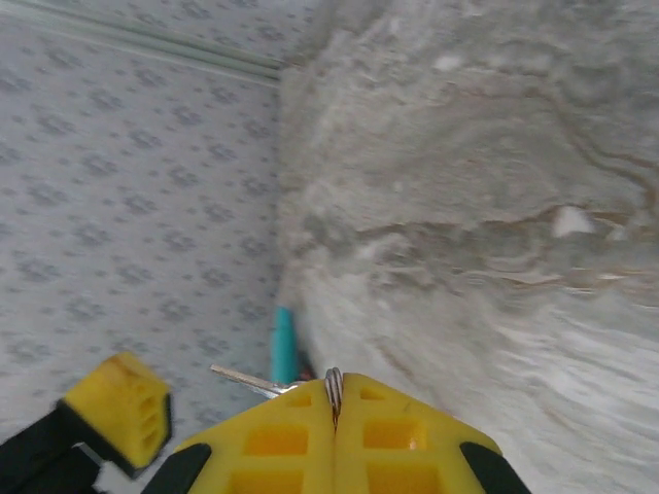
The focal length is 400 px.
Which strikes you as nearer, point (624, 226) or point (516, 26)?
point (624, 226)

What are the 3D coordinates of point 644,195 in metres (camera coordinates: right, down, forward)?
(0.155, -0.026, 0.197)

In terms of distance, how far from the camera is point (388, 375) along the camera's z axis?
381 millimetres

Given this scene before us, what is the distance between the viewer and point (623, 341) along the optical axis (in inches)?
7.91

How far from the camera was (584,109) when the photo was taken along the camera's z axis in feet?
0.743

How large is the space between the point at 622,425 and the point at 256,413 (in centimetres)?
21.1

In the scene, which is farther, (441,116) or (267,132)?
(267,132)

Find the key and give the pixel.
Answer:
(244,381)

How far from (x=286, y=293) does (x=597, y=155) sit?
1.624 feet

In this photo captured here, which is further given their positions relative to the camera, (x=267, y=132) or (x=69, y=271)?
(x=267, y=132)

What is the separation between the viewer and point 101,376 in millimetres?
192

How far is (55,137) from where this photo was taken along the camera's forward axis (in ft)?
2.056

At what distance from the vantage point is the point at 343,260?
1.570 feet

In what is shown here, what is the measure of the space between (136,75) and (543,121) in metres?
0.687

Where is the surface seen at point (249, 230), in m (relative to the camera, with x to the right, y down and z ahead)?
(-0.149, -0.032, 0.740)

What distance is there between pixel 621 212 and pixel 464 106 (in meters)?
0.149

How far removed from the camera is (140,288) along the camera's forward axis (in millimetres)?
644

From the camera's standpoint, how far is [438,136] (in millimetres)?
338
